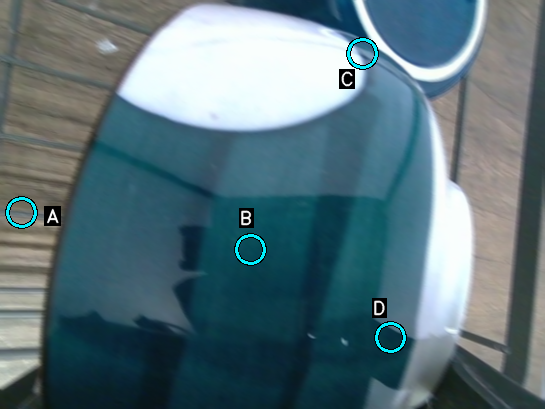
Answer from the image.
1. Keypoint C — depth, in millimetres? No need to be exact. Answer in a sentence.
Keypoint C sits 66 mm from the camera.
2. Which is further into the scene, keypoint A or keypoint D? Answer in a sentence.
Comparing how far keypoint A and keypoint D are from the camera, the farther is keypoint A.
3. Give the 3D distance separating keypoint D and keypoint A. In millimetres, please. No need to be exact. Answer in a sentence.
Keypoint A lies at a distance from keypoint D of about 169 mm.
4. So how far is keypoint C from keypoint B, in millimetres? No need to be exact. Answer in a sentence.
The segment joining keypoint C and keypoint B has a length of 39 mm.
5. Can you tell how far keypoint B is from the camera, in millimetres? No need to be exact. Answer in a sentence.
The range from the camera to keypoint B is 54 mm.
